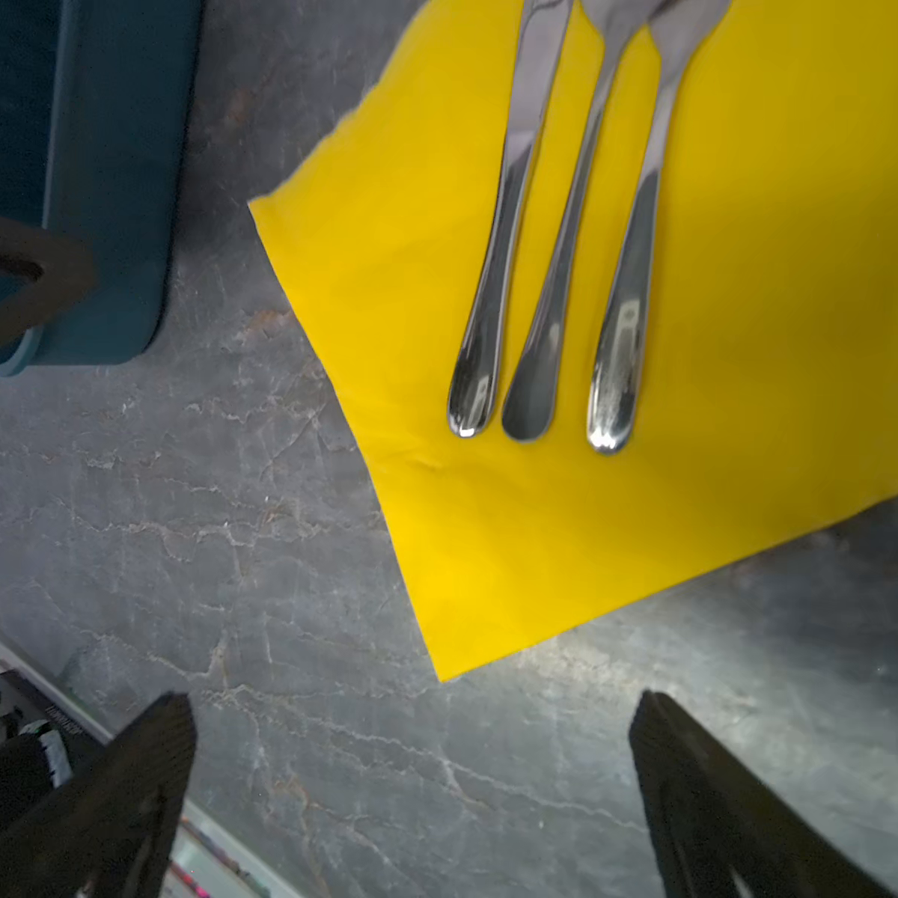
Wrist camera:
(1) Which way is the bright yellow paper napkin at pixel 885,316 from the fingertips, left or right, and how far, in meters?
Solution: right: 0.12 m
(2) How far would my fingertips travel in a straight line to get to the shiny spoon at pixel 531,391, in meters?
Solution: 0.11 m
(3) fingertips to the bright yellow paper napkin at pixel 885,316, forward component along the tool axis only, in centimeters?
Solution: 6 cm
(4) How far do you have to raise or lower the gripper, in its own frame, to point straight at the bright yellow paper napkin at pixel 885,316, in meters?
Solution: up: 0.06 m
